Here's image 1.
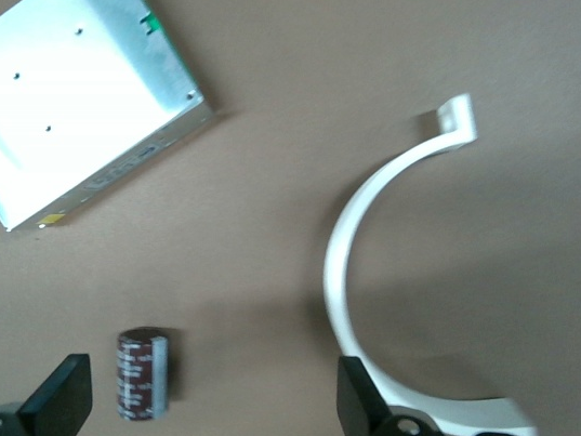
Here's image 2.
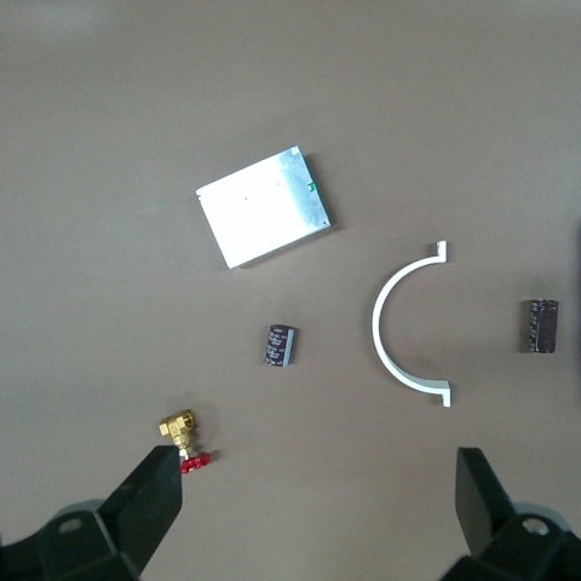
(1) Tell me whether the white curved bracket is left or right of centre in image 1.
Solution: right
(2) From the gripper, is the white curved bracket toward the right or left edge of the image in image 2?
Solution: right
